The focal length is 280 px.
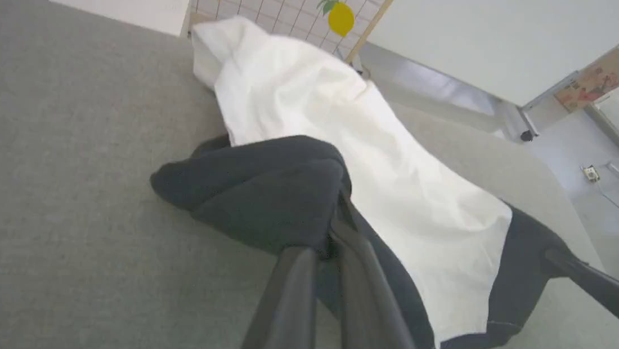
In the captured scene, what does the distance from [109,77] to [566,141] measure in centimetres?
238.1

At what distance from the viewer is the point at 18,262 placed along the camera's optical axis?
0.140 metres

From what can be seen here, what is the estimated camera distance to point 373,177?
24.6cm

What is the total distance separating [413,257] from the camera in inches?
9.82

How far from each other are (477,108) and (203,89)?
4.979ft

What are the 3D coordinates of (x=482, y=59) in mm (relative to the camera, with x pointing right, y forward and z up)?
(748, 1161, 498)

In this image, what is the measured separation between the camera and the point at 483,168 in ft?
1.347

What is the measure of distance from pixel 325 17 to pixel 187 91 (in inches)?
25.31

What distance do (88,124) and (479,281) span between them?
354mm

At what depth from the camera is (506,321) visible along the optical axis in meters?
0.265

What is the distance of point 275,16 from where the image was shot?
0.739 meters

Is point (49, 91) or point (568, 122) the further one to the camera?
point (568, 122)

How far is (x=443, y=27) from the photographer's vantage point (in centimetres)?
101.3

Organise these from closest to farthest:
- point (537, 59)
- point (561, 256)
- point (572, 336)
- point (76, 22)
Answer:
point (76, 22) < point (561, 256) < point (572, 336) < point (537, 59)

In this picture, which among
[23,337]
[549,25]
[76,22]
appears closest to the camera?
[23,337]

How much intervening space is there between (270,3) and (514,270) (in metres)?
0.759

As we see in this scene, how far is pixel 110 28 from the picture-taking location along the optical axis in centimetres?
24.0

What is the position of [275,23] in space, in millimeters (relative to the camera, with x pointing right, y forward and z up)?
(-94, 756, 415)

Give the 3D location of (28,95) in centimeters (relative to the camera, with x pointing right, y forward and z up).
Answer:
(-18.8, 18.0, 5.3)

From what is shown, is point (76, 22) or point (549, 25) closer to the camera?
point (76, 22)

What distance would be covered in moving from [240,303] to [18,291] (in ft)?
0.369

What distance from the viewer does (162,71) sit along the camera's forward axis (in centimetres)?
23.8

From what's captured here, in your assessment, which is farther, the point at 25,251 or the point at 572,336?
the point at 572,336
